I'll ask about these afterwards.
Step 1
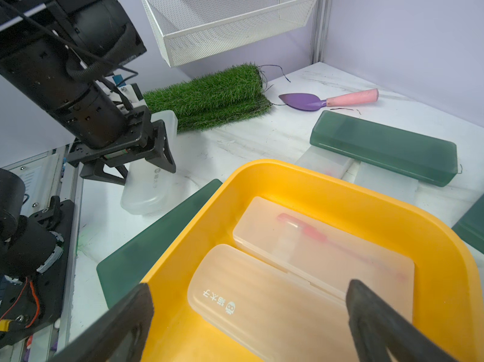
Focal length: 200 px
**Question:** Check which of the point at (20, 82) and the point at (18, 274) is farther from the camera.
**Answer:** The point at (18, 274).

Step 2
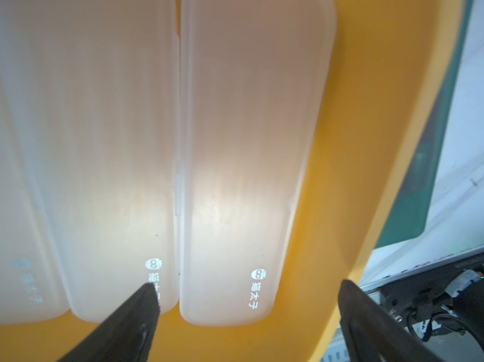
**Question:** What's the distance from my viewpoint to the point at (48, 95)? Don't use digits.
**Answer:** One hundred seven millimetres.

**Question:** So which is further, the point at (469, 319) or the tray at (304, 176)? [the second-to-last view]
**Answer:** The tray at (304, 176).

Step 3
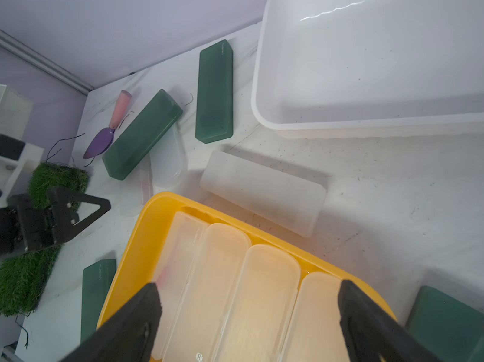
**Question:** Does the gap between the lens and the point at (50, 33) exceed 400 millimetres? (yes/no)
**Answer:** Yes.

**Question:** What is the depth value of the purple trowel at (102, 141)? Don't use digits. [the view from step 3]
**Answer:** Five hundred sixty-three millimetres.

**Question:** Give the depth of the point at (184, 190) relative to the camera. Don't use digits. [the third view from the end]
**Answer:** Three hundred sixty-five millimetres.

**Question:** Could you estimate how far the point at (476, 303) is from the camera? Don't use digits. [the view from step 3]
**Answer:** One hundred ninety-seven millimetres.

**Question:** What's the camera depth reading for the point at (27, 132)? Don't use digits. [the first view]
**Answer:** Four hundred sixty-seven millimetres.

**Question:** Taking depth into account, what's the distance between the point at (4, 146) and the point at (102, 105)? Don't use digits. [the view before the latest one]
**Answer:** Fifty-seven millimetres.

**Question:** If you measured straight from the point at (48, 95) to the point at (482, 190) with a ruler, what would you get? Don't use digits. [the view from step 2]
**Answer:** Three hundred forty-five millimetres.

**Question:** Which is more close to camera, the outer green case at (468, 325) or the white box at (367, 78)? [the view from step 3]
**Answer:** The outer green case.

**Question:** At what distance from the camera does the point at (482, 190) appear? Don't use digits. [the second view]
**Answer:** One hundred ninety millimetres.

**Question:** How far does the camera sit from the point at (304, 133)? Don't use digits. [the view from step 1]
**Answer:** Four hundred twenty millimetres.

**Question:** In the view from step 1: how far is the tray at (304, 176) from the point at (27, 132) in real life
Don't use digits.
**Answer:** Six hundred eleven millimetres.

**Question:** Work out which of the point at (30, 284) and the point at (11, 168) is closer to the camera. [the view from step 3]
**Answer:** The point at (11, 168).

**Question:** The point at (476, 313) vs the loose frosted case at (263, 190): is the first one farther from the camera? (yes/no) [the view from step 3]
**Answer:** No.

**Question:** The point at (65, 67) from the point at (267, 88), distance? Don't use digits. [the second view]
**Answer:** One hundred five millimetres.

